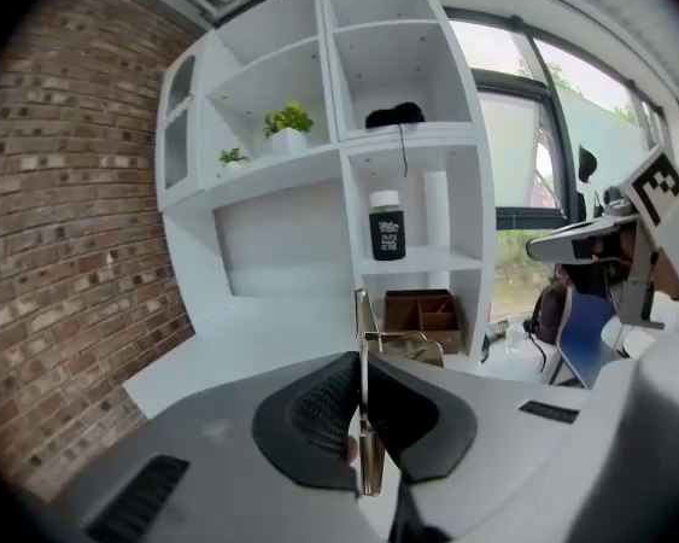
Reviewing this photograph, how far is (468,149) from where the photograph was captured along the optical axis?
0.26 m

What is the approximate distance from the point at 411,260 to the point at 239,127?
2.364ft

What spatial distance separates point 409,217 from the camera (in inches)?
23.58

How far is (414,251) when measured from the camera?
0.47 metres

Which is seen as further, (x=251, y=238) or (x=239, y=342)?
(x=251, y=238)

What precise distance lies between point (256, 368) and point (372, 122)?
63.5cm

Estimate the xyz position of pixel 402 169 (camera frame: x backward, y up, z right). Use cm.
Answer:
(-43.0, 27.4, 16.6)

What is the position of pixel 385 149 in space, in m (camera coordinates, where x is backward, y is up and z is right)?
(-0.291, 0.228, 0.082)

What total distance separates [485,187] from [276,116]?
1.544 feet

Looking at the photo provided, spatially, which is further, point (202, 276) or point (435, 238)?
point (202, 276)

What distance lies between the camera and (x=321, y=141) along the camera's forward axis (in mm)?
542

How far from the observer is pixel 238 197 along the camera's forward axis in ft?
1.99

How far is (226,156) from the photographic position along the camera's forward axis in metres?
0.40

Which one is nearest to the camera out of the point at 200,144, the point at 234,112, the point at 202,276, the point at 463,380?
the point at 463,380

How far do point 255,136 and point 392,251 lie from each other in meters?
0.67

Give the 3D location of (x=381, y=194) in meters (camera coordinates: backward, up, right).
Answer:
(-0.364, 0.165, 0.089)

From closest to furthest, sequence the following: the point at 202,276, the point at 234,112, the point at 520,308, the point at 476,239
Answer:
1. the point at 476,239
2. the point at 234,112
3. the point at 202,276
4. the point at 520,308

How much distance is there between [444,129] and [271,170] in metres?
0.38

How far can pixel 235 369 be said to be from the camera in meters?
0.44

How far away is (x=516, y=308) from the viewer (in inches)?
33.90

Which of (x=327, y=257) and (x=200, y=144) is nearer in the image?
(x=200, y=144)

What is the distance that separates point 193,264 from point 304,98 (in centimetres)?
74.4

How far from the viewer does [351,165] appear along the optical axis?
0.34 m
